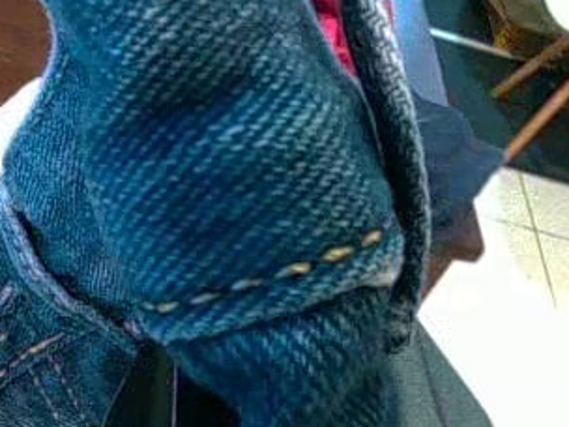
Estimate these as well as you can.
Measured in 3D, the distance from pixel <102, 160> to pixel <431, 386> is 4 centimeters.
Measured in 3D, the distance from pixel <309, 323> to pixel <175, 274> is 1 centimeter.
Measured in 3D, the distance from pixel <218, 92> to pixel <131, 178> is 1 centimeter.
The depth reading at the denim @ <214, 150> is 6 centimeters.
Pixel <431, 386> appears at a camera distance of 8 centimeters.
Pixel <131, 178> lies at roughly 6 centimeters from the camera.
